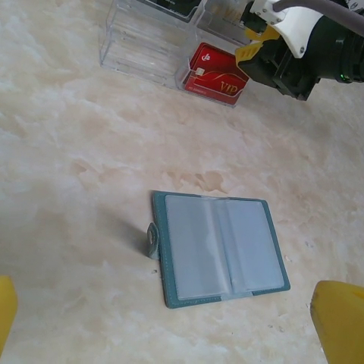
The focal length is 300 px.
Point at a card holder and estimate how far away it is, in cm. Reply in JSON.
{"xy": [220, 247], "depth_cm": 29.0}
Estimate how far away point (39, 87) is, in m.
0.271
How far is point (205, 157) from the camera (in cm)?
34.6
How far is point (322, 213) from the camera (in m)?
0.422
